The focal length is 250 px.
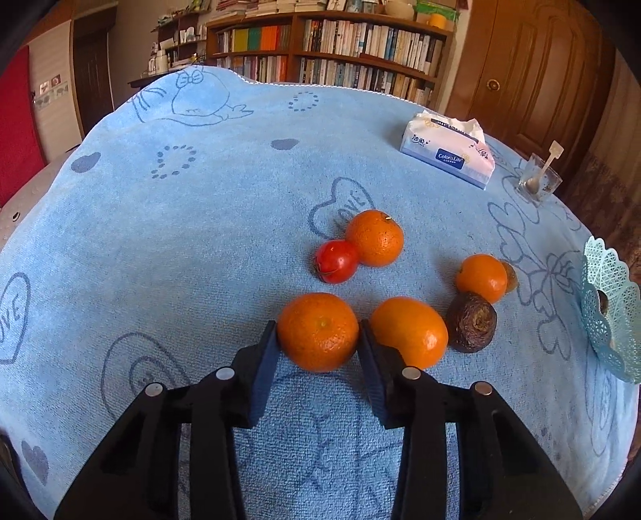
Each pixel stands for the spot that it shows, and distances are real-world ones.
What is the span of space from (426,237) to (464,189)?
0.12 m

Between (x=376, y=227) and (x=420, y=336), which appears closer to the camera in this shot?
(x=420, y=336)

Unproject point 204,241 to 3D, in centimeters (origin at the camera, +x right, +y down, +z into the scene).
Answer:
(-8.0, -1.6, 16.1)

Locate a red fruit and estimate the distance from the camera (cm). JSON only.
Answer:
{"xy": [335, 261], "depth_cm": 14.1}

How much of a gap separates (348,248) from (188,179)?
0.16 metres

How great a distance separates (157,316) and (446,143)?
0.34 metres

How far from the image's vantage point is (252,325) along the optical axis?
129 mm

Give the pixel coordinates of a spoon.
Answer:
(537, 182)

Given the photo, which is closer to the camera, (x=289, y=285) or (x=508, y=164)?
(x=289, y=285)

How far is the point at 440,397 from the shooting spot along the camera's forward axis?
0.06m

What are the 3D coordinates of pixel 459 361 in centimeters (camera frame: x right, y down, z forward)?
(8.9, 6.1, 12.8)

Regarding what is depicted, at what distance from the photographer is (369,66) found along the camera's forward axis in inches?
36.49

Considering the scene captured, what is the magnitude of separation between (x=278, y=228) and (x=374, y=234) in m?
0.07

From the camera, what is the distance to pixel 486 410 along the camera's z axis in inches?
2.06

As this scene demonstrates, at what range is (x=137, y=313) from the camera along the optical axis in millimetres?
120

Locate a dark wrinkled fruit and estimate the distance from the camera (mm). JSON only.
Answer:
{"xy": [472, 322], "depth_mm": 125}

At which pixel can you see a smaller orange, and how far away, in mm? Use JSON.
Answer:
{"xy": [481, 278], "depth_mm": 140}

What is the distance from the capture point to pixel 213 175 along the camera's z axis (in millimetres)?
206

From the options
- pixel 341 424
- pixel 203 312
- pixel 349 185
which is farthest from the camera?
pixel 349 185

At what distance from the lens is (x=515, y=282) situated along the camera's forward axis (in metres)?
0.15

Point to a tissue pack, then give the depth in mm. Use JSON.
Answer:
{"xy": [447, 154], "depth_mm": 255}

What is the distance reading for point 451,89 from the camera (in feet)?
3.00
